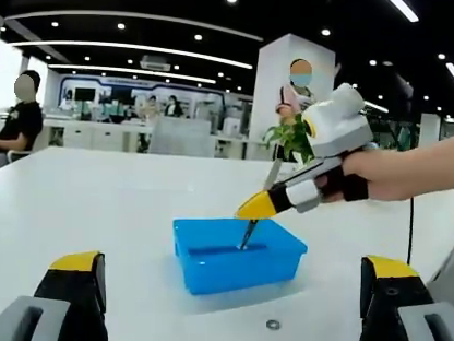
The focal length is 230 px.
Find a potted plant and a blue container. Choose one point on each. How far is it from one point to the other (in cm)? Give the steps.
Potted plant: pixel (289, 134), depth ≈ 86.2 cm
Blue container: pixel (206, 244), depth ≈ 34.6 cm
Gap across the image ≈ 32.2 cm
Depth gap = 86.2 − 34.6 = 51.6 cm
Straight-line distance = √(gap across the image² + depth gap²) = √(32.2² + 51.6²) = 60.8 cm
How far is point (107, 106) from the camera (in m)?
4.571
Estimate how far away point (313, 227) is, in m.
0.483
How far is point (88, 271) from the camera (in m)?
0.074
